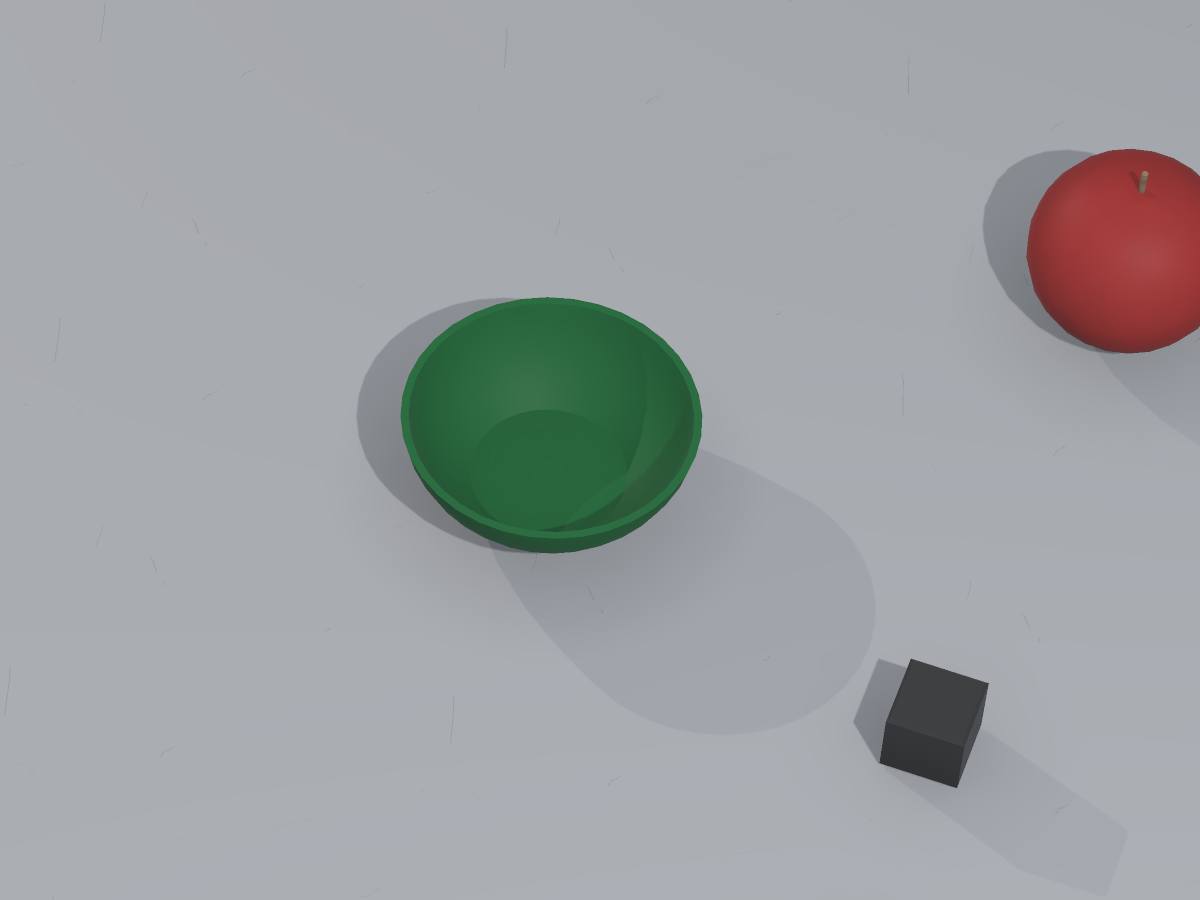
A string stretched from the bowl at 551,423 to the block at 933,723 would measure 0.20 m.
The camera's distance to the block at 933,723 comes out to 1.83 m.
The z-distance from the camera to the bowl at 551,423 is 1.94 m.
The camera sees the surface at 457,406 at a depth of 1.93 m.
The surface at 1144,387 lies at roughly 1.96 m from the camera.
